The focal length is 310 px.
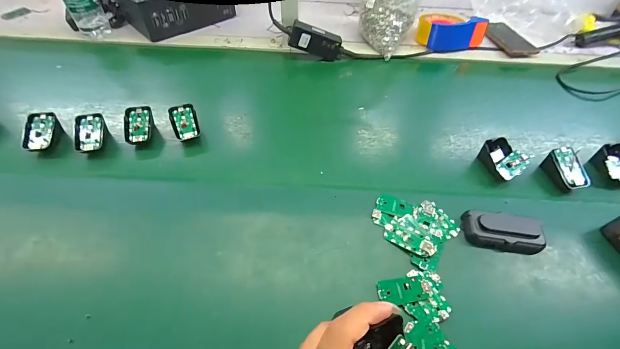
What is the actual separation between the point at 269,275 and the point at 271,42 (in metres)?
0.58

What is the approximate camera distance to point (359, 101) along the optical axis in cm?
77.8

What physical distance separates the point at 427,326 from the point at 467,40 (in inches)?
26.60

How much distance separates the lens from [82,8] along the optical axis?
688 millimetres

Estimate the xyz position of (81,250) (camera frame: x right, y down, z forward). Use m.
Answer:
(-0.308, 0.102, 0.414)

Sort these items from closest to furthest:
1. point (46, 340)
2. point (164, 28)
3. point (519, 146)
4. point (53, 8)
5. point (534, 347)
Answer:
point (46, 340), point (519, 146), point (534, 347), point (164, 28), point (53, 8)

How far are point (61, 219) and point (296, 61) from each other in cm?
57.0

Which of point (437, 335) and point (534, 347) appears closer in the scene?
point (437, 335)

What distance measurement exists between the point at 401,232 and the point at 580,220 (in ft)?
1.01

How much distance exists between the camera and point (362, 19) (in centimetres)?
73.7

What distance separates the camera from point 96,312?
14.64 inches

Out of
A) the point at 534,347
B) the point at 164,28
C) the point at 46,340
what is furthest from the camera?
the point at 164,28

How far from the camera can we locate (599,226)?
48.1 centimetres

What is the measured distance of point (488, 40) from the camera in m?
0.82

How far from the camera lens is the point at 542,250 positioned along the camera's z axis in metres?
0.44

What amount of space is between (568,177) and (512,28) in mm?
542

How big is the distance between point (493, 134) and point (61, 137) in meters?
0.79

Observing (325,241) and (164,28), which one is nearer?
(325,241)

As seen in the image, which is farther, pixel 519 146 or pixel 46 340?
pixel 519 146

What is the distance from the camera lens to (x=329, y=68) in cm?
75.1

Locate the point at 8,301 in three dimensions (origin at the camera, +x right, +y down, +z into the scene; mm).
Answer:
(-350, 148, 357)

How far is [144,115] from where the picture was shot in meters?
0.54

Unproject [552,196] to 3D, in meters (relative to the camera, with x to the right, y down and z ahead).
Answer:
(0.405, 0.037, 0.515)
